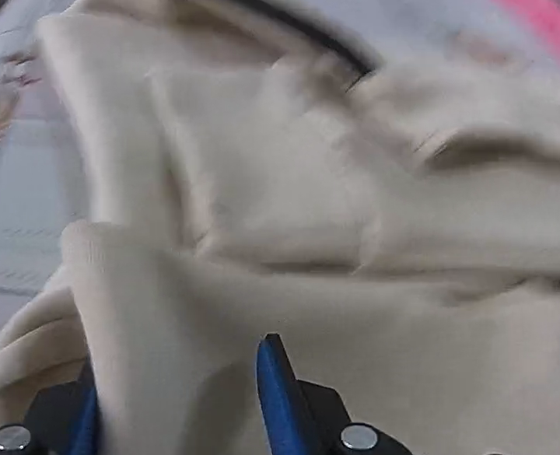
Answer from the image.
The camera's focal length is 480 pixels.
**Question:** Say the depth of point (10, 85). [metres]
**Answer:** 0.213 metres

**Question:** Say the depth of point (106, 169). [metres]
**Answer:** 0.167 metres

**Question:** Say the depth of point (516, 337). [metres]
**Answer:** 0.171 metres

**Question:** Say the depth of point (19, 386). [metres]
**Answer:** 0.114 metres

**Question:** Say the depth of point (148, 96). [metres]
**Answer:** 0.195 metres

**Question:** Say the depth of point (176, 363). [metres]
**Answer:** 0.112 metres

